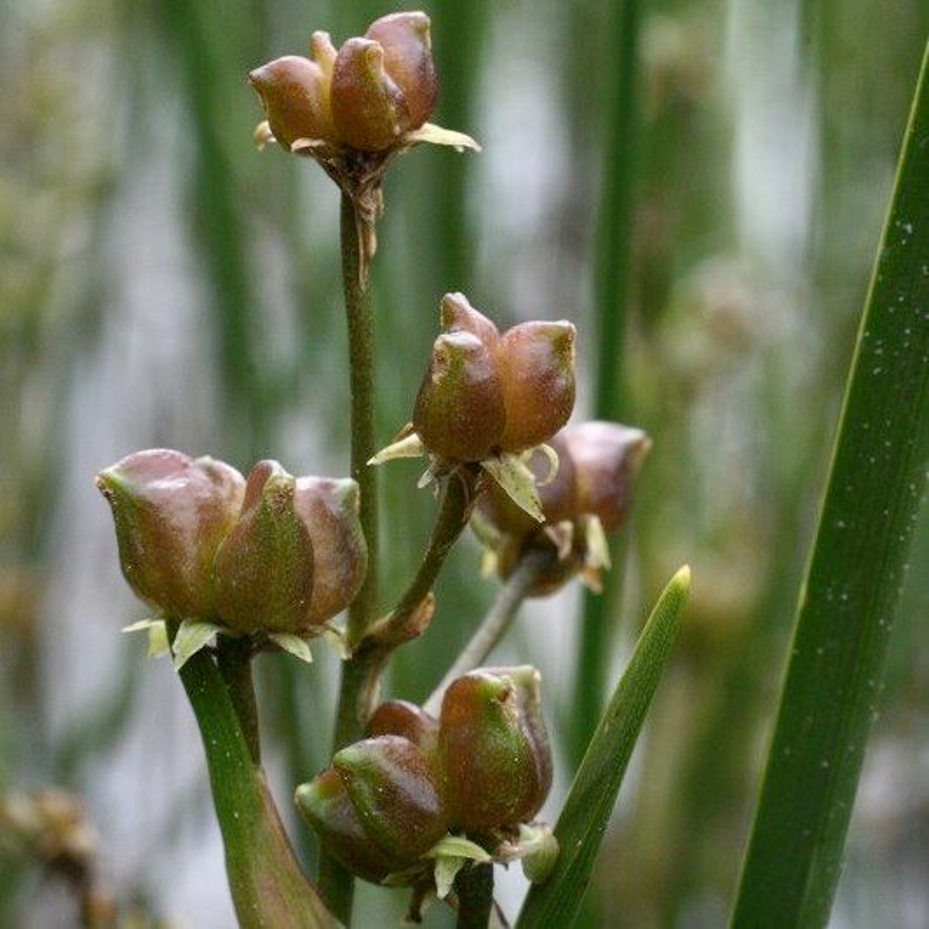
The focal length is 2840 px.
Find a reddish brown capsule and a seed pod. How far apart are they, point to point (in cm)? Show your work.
Reddish brown capsule: at (237, 541), depth ≈ 11.8 cm
Seed pod: at (265, 558), depth ≈ 11.7 cm
Offset across the image ≈ 0.1 cm
Depth offset = 11.8 - 11.7 = 0.1 cm
Distance = sqrt(offset across the image^2 + depth offset^2) = sqrt(0.1^2 + 0.1^2) = 0.1 cm
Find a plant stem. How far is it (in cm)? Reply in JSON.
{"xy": [366, 485], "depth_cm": 12.1}
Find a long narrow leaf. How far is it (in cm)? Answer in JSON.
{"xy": [605, 767], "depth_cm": 11.9}
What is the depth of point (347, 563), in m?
0.118
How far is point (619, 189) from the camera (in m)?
0.162
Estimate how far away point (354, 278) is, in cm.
11.9
